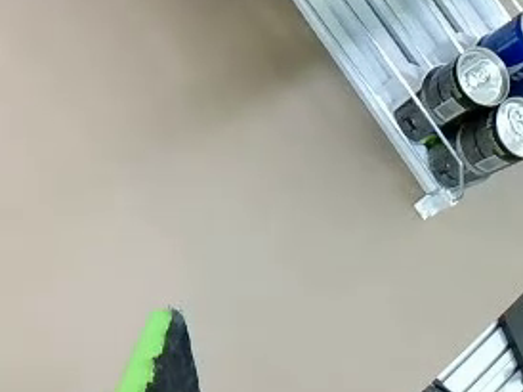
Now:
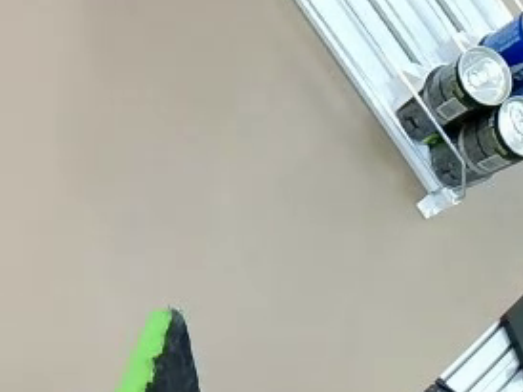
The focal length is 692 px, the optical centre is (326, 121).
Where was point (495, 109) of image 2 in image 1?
[493, 110]
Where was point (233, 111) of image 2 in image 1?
[231, 112]
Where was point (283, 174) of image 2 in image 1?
[281, 175]
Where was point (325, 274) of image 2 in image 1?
[323, 275]
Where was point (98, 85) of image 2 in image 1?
[96, 86]
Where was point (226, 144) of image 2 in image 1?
[224, 145]
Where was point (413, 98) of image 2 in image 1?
[410, 99]
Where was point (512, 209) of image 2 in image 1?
[510, 210]
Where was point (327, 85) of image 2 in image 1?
[325, 86]
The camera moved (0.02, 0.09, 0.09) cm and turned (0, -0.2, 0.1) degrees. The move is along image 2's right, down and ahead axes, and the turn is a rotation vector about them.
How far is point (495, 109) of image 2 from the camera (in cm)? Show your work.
Same point in image 1: (493, 110)
Lens distortion: small
Corrected for the turn = (493, 110) rotated by (0, 0.2, -0.1) degrees = (496, 110)
Shift in x = 496 - 495 = 1 px, too small to triangulate
Depth ≈ 55.9 cm
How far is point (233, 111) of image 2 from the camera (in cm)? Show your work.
Same point in image 1: (231, 112)
Lens distortion: small
Corrected for the turn = (231, 112) rotated by (0, 0.2, -0.1) degrees = (233, 112)
Shift in y = 112 - 111 = 1 px, too small to triangulate
Depth ≈ 59.8 cm
